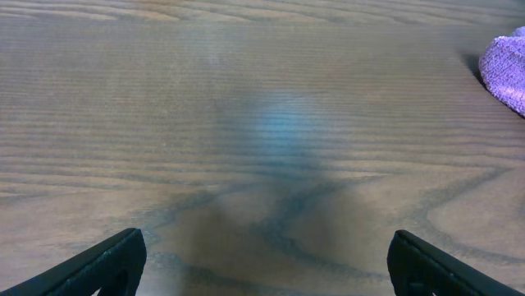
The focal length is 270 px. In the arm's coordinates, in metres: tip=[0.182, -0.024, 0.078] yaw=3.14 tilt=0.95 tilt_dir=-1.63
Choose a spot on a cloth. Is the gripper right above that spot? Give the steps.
Cloth: at (502, 61)
Going straight down, the gripper lands at: (250, 264)
Error right in the image ≈ 0.238 m
Error up in the image ≈ 0.183 m
Image right, in the arm's axes = (cos(yaw), sin(yaw)) = (cos(3.14), sin(3.14)) = (-1.000, 0.002)
Image up, in the arm's axes = (-sin(yaw), cos(yaw)) = (-0.002, -1.000)
Move = error right × image right + error up × image up = 0.238 × (-1.000, 0.002) + 0.183 × (-0.002, -1.000) = (-0.238, -0.183) m
Target = tip + move = (0.182, -0.024) + (-0.238, -0.183) = (-0.056, -0.207) m
Distance to move = √((-0.238)² + (-0.183)²) = 0.300 m
Lined up (within 0.02 m)? 0.300 ≥ 0.02, so no
